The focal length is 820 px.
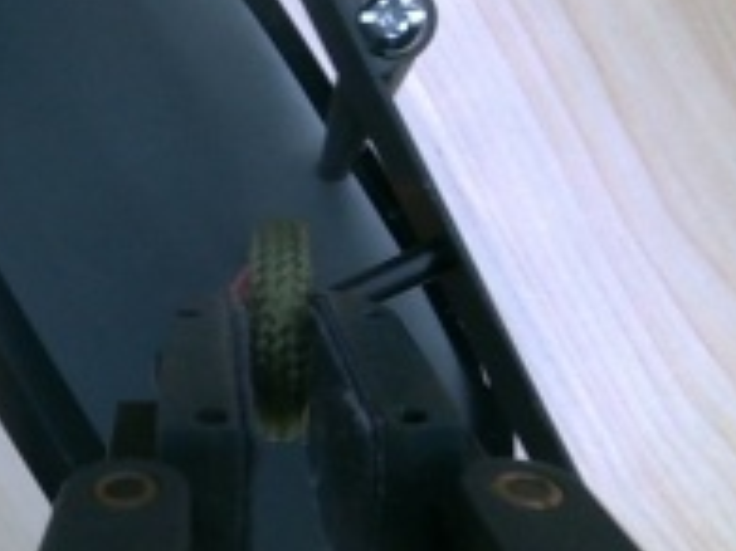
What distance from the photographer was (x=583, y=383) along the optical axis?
0.309 meters

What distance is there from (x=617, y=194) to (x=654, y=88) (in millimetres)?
37

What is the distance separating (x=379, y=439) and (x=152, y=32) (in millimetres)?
246

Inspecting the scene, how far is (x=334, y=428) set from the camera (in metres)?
0.087

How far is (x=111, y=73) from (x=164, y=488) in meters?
0.248

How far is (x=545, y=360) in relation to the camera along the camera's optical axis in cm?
30.7

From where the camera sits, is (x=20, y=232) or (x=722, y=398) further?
(x=722, y=398)

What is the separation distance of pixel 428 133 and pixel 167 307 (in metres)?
0.111

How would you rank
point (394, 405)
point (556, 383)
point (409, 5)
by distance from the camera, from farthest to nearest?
point (556, 383) → point (409, 5) → point (394, 405)

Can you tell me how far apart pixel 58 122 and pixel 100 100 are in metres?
0.017

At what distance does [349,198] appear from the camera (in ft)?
0.966

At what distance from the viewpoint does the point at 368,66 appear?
0.109 meters

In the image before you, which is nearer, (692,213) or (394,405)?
(394,405)

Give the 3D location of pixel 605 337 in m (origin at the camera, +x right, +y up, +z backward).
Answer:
(0.081, -0.022, -0.308)

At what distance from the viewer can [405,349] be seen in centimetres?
9.1

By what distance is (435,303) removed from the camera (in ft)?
0.974

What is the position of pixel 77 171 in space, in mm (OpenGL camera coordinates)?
(-105, 38, -287)

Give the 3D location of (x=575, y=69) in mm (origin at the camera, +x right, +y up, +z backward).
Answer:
(69, 70, -303)

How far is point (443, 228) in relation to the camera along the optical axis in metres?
0.108

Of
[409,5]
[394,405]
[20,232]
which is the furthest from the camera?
[20,232]

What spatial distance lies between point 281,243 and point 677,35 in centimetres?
23.8

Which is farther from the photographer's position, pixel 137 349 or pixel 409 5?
pixel 137 349

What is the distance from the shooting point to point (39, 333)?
0.945 ft
